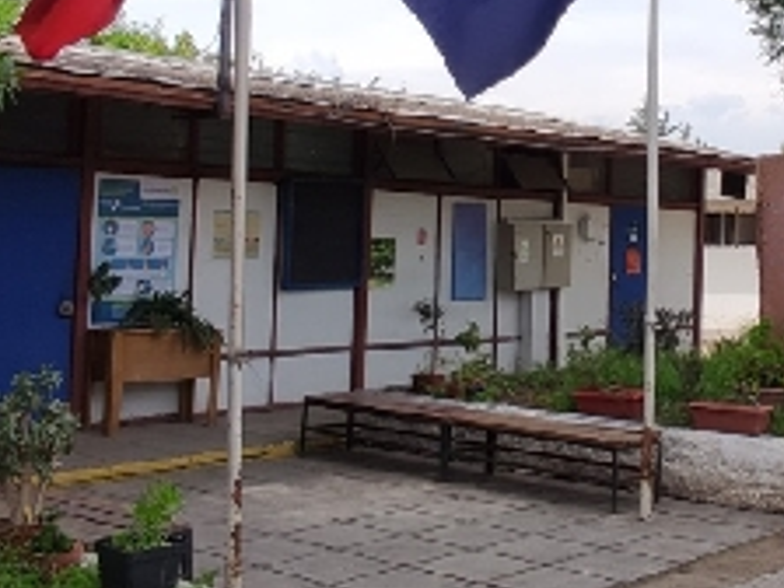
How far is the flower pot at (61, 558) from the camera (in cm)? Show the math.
Edge pixels: (32, 564), (84, 549)
Physical size ≈ 20.2 cm
Size in pixels = √((84 − 32)² + (564 − 549)²) = 54 px
Focal length ≈ 1300 px
Distance = focal length × physical size ÷ size in pixels = 1300 × 20.2 ÷ 54 = 486.3 cm
